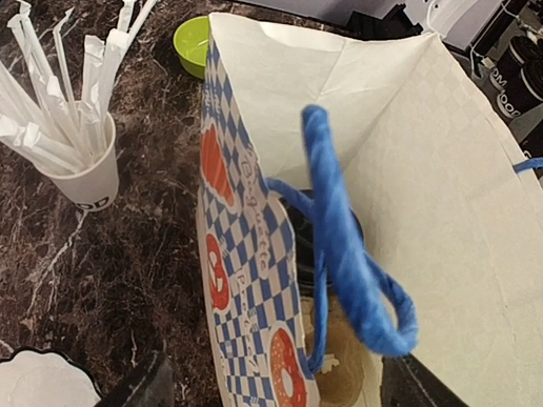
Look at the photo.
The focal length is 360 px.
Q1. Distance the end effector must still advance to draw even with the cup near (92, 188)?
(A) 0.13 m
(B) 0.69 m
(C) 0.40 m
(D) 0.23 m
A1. (D)

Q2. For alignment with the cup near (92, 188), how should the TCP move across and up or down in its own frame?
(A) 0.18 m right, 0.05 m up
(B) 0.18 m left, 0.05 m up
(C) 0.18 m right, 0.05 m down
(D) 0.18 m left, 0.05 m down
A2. (D)

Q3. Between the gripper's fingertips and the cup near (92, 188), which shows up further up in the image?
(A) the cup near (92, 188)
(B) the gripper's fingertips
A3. (A)

